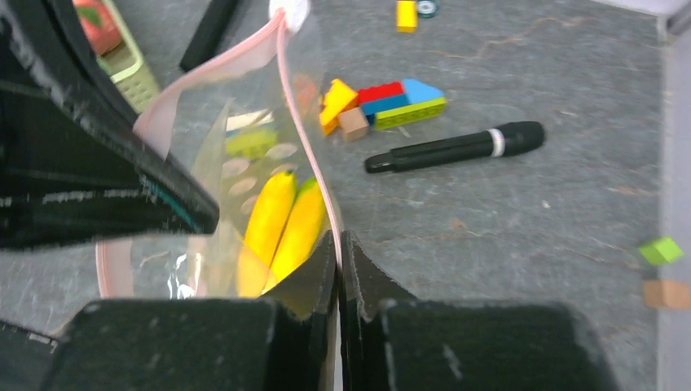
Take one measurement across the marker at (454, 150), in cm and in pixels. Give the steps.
Physical size ≈ 23.5 cm
Endpoints: (365, 168), (545, 132)
Size in the image = √((545 - 365)² + (168 - 132)²) = 184 px
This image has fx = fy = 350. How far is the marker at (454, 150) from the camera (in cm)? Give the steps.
Distance from the camera = focal length · physical size / size in the image = 350 · 23.5 / 184 = 44.7 cm
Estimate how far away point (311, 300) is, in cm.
7.7
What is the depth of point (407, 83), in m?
0.474
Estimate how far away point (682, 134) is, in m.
0.497
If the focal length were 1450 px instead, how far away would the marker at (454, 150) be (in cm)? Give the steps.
Distance from the camera = focal length · physical size / size in the image = 1450 · 23.5 / 184 = 185.2 cm
